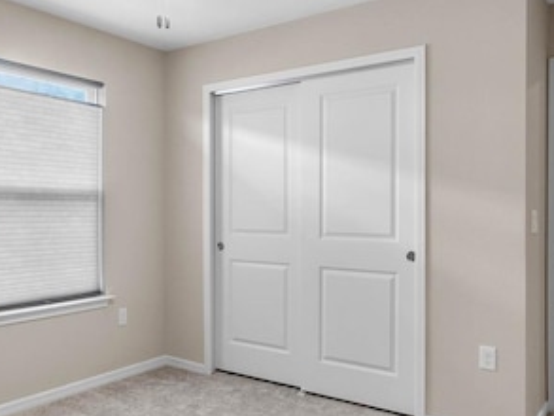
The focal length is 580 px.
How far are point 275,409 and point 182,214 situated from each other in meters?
1.62

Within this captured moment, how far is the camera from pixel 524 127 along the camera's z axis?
10.6ft

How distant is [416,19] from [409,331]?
1.80m

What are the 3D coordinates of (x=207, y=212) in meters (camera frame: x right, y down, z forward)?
(-0.53, 0.04, 4.32)

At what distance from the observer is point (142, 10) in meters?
3.61

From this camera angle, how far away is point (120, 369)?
4077 mm

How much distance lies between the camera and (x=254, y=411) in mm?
3561

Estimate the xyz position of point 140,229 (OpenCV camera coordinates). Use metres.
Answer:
(-1.04, 0.16, 4.31)

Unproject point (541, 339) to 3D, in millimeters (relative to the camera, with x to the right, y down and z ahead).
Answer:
(1509, 769, 3667)

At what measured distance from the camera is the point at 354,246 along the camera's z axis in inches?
148

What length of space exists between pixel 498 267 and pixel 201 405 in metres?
1.89

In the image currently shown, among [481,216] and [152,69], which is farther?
[152,69]

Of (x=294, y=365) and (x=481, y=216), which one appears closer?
(x=481, y=216)

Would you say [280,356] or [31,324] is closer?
[31,324]

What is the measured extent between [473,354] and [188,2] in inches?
102

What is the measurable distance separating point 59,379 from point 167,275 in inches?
48.0

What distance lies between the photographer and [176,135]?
14.7ft

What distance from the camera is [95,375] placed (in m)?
3.88

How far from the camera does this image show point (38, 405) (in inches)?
135

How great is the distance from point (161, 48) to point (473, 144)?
7.90 ft

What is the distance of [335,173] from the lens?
3824mm
